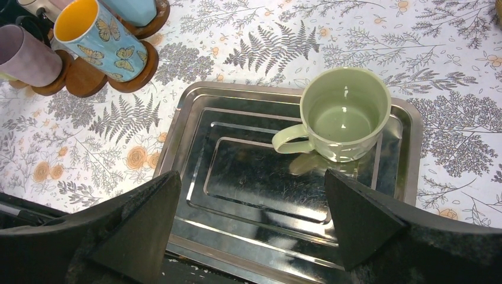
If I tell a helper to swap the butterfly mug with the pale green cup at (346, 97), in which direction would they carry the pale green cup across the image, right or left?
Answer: left
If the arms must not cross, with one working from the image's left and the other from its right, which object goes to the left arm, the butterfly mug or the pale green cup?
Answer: the butterfly mug
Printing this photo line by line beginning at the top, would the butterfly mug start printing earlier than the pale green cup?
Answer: yes
